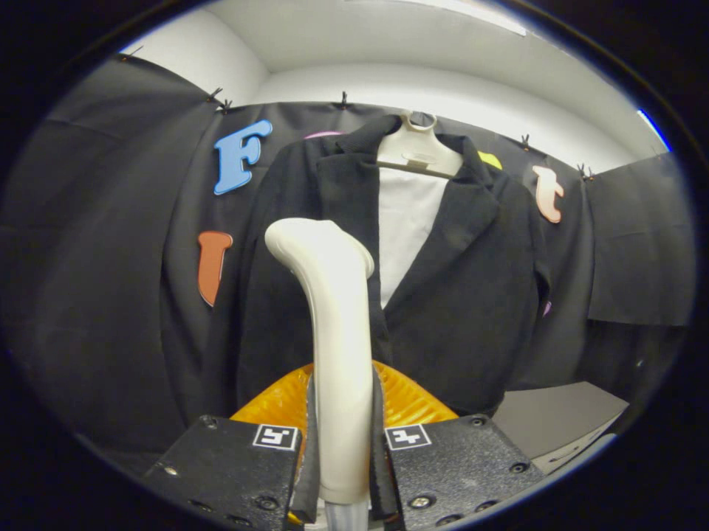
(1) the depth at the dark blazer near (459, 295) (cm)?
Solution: 24.3
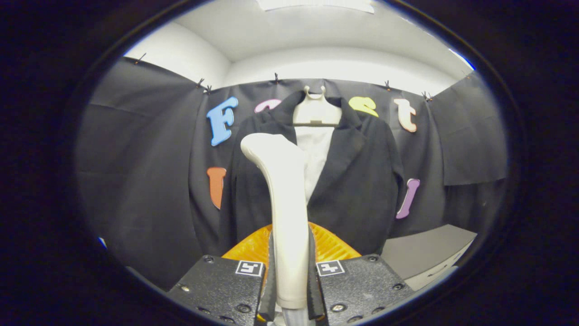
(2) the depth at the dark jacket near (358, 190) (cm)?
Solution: 27.7
